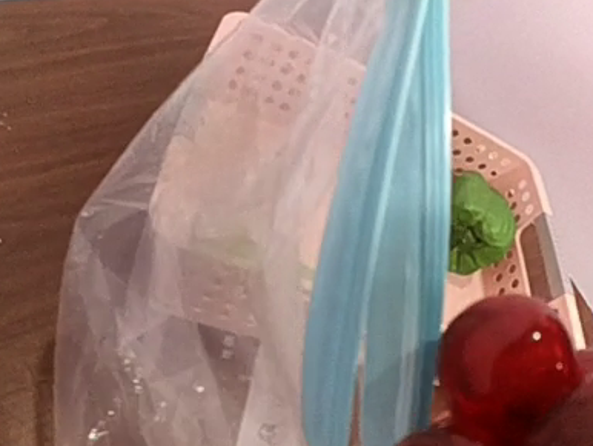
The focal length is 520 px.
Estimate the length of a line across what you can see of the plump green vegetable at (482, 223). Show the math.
Physical span ≈ 7.2 cm
Edges: (481, 267), (485, 180)
Span in pixels = √((485 − 481)² + (267 − 180)²) = 87 px
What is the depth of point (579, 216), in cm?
55.7
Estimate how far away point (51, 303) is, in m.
0.25
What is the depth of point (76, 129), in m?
0.32
